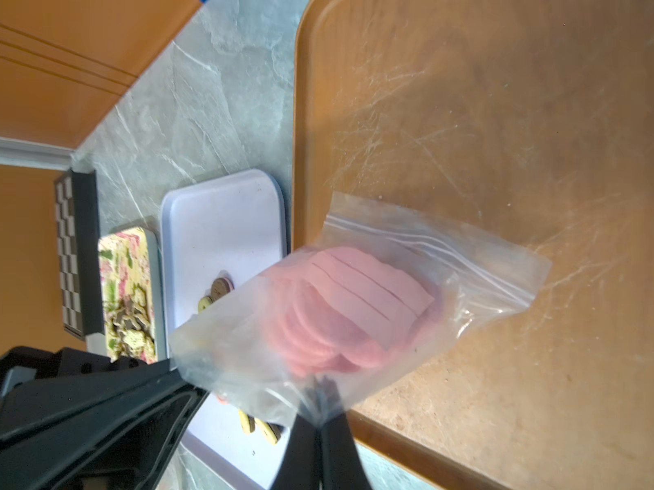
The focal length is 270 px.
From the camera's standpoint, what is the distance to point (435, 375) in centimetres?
17.8

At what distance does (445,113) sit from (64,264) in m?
0.775

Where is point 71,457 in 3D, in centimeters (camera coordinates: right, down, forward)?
(-9.5, 7.4, 10.1)

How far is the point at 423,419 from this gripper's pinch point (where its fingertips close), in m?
0.124

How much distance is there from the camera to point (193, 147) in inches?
13.17

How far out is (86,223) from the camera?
53.4cm

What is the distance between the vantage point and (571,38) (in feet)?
0.429

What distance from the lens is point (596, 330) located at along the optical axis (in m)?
0.133

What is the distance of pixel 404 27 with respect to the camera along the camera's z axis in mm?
175

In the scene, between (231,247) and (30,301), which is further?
(30,301)

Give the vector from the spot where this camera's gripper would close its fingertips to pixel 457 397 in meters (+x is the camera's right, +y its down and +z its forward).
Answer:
(0.081, 0.038, 0.075)

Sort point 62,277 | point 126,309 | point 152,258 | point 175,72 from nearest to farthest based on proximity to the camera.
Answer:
point 175,72, point 152,258, point 126,309, point 62,277

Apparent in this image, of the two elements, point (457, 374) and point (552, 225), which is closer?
point (552, 225)

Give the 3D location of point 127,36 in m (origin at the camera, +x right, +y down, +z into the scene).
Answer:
(-0.280, -0.274, 0.374)

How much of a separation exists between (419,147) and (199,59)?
0.964 ft

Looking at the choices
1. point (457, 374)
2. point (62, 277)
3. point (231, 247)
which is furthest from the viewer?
point (62, 277)

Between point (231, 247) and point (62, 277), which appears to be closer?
point (231, 247)

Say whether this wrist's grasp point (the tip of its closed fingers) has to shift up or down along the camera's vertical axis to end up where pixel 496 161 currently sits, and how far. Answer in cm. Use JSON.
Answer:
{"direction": "up", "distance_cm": 9.1}

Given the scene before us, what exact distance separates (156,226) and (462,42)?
1.381 feet

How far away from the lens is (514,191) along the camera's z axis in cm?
14.7

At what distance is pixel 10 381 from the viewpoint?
0.427 ft

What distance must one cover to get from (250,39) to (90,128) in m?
0.562

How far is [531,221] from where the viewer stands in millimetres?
144

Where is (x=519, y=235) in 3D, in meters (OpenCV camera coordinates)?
(0.102, -0.005, 0.148)

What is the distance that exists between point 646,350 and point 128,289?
58.8cm

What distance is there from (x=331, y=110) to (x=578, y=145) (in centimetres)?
15.1

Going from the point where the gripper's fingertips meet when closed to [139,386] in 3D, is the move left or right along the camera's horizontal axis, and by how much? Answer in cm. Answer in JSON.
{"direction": "left", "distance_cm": 7.8}
